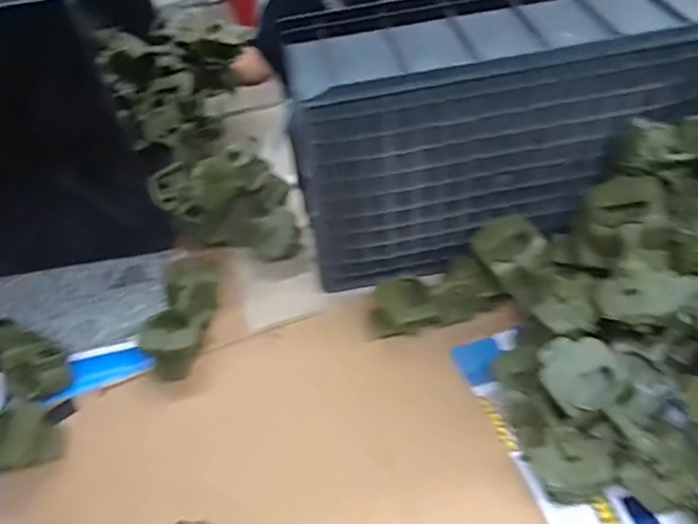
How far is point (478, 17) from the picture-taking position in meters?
0.69

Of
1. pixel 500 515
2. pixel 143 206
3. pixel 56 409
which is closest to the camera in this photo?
pixel 500 515

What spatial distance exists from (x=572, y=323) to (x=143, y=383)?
54.9 cm

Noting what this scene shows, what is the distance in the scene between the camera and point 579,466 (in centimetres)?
62.0

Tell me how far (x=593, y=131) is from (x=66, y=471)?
76.5 cm

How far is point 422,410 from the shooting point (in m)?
0.74

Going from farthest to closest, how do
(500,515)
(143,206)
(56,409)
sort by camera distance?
(143,206) → (56,409) → (500,515)

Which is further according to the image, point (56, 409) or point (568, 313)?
point (56, 409)

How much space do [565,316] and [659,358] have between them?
10.5cm

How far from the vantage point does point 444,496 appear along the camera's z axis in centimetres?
68.4

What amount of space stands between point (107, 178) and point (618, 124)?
2.621 feet

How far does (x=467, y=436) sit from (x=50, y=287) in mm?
698

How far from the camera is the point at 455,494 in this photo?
2.241 ft

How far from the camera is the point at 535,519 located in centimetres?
65.7

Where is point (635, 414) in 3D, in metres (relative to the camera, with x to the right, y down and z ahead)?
(0.314, 0.166, 0.663)

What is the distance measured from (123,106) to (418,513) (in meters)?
0.68

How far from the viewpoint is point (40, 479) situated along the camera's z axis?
70.8cm

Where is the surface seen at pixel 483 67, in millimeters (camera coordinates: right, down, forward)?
(146, -213, 625)

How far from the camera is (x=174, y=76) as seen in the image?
988 millimetres

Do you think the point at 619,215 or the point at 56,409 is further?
the point at 56,409

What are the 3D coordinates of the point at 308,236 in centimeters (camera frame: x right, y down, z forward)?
(-6.7, -4.3, 93.8)

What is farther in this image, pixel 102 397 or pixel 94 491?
pixel 102 397

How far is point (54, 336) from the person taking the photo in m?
0.87
